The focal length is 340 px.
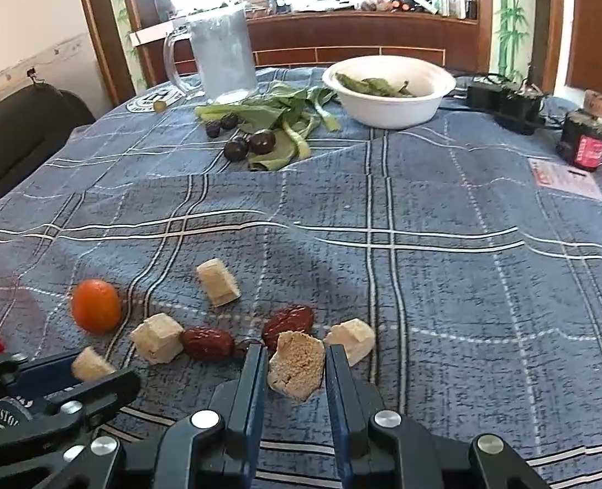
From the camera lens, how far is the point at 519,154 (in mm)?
298

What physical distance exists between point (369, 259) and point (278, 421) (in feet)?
0.364

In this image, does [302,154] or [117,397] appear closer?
[117,397]

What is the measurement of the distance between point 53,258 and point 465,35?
1.082 meters

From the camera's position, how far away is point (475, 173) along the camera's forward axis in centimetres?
27.3

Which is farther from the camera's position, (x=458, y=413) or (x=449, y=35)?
(x=449, y=35)

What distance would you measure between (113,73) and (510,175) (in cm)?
155.0

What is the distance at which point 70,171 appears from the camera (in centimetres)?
37.9

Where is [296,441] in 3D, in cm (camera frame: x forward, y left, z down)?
(13.0, 0.2, 8.5)

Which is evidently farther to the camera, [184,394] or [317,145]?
[317,145]

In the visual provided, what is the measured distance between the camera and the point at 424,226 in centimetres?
22.7

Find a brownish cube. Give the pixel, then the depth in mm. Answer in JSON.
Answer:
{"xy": [296, 365], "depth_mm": 114}

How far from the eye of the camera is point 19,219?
0.307 m

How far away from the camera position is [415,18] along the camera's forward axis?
0.786 metres

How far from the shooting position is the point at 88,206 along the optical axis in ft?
0.972

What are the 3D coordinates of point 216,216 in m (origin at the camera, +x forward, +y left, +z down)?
(0.247, 0.062, -0.021)

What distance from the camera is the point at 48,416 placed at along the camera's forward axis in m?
0.086

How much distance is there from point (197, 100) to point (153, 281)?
0.384m
